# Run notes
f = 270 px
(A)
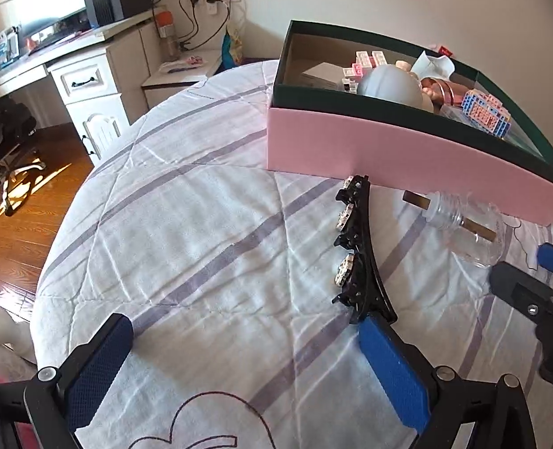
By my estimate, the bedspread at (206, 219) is 5.6 inches from the camera.
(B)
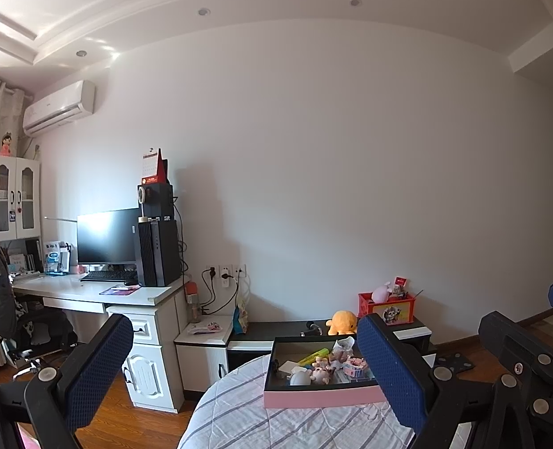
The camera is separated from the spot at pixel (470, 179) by 66.5 inches.
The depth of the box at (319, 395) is 18.0 inches.
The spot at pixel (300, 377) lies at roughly 18.9 inches from the camera.
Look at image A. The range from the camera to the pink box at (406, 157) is 5.9 inches.
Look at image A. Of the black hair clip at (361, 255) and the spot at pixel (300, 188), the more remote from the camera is the spot at pixel (300, 188).
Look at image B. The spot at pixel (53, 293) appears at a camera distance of 47.0 inches.
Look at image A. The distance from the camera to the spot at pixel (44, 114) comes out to 53.6 inches.
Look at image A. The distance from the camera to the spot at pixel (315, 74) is 8.8 inches.
